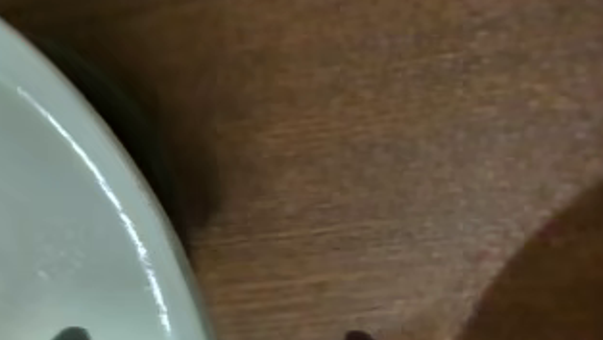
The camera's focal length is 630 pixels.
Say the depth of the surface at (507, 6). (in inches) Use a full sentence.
From the lens, the surface at (507, 6) is about 5.7in away.
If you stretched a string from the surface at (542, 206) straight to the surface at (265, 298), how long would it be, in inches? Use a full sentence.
The surface at (265, 298) lies at a distance from the surface at (542, 206) of about 2.6in.
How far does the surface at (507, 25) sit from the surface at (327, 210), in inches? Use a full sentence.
The estimated distance from the surface at (507, 25) to the surface at (327, 210) is 2.3in.
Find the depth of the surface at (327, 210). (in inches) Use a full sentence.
The range from the camera to the surface at (327, 210) is 5.8in.
